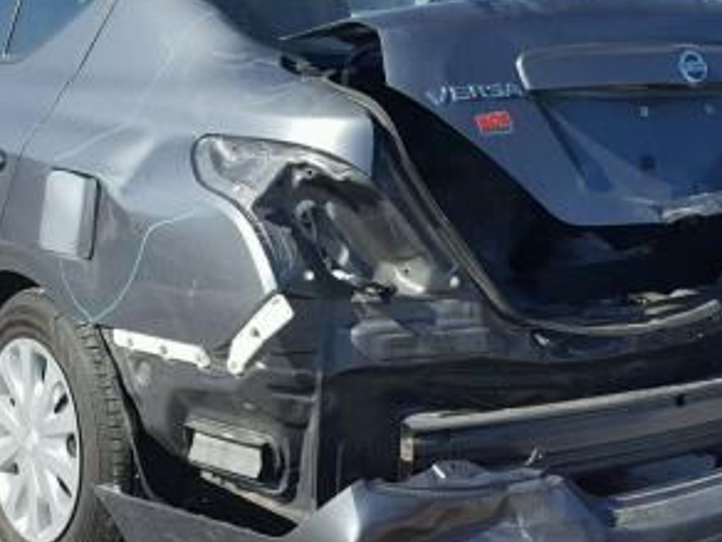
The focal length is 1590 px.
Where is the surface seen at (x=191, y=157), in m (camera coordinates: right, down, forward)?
(-0.34, -0.23, 3.23)

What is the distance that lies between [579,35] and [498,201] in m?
0.38

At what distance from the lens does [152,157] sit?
332 cm

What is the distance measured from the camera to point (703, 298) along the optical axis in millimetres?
3527

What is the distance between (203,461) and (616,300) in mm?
971

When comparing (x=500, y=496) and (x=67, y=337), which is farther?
(x=67, y=337)

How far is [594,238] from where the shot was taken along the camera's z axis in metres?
3.56

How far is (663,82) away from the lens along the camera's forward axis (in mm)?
3360

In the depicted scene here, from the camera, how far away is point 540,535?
3.01m

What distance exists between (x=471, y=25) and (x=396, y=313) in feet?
1.97

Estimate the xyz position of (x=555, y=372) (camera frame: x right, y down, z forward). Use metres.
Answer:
(0.40, 0.21, 3.26)

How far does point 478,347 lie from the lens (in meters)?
3.12

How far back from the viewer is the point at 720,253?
373cm

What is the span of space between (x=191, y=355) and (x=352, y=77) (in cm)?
64

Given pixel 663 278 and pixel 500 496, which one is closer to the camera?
pixel 500 496

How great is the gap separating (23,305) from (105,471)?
514 millimetres

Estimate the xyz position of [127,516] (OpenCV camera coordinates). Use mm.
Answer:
(-475, 498, 3241)

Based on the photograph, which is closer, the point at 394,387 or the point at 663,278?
the point at 394,387

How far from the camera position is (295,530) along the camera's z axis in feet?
9.73

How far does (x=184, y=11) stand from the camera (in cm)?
352

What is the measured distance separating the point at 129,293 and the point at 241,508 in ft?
1.66
